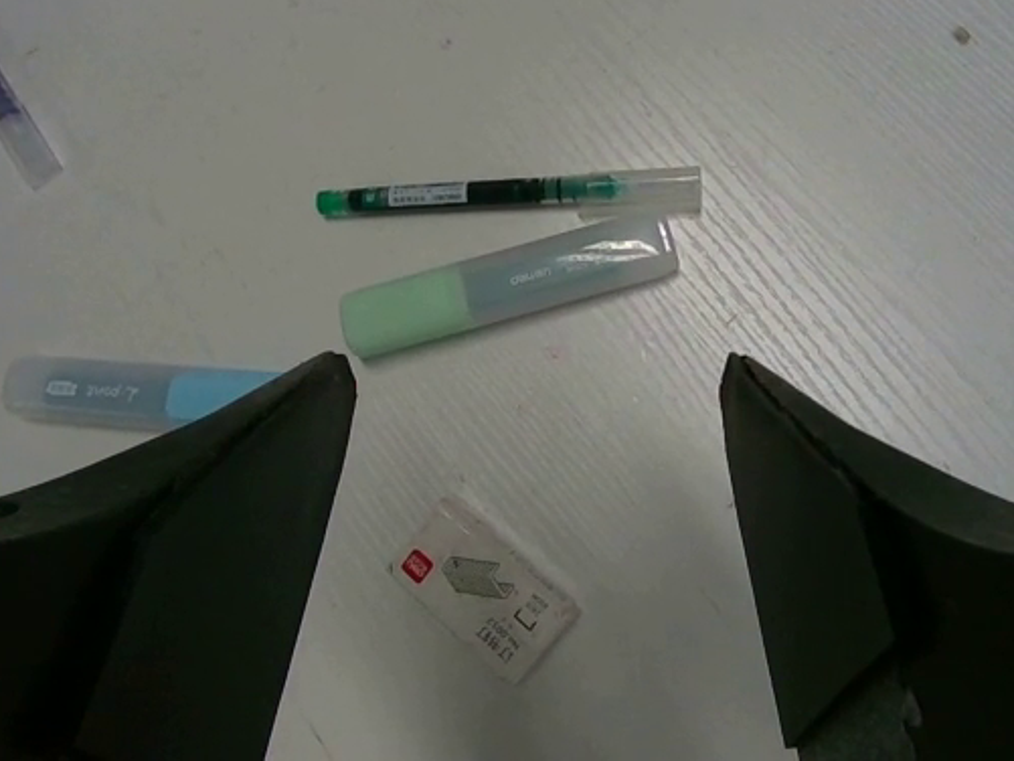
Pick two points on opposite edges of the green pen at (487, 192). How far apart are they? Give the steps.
True size ≈ 14.2 cm
Edges: (318, 195), (701, 190)
Size in pixels = sqrt((701 - 318)^2 + (195 - 190)^2) = 383 px
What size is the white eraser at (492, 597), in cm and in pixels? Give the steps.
True size ≈ 5.5 cm
Edges: (420, 530), (547, 648)
Size in pixels = sqrt((547 - 420)^2 + (648 - 530)^2) = 173 px
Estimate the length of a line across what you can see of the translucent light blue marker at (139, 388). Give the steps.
True size ≈ 2.4 cm
Edges: (137, 429), (141, 364)
Size in pixels = sqrt((141 - 137)^2 + (429 - 364)^2) = 65 px
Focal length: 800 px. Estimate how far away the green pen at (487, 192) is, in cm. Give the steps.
Depth = focal length * true size / size in pixels = 800 * 14.2 / 383 = 29.7 cm
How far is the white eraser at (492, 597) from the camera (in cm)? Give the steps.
Depth = focal length * true size / size in pixels = 800 * 5.5 / 173 = 25.4 cm
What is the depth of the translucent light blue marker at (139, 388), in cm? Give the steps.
Depth = focal length * true size / size in pixels = 800 * 2.4 / 65 = 29.5 cm
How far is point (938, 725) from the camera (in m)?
0.07
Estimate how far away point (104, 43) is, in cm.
33.5
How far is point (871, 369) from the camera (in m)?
0.26
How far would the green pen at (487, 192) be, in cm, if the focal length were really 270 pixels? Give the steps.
Depth = focal length * true size / size in pixels = 270 * 14.2 / 383 = 10.0 cm
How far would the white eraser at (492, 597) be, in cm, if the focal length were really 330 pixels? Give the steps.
Depth = focal length * true size / size in pixels = 330 * 5.5 / 173 = 10.5 cm
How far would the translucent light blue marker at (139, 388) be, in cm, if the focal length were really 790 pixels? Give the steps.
Depth = focal length * true size / size in pixels = 790 * 2.4 / 65 = 29.2 cm
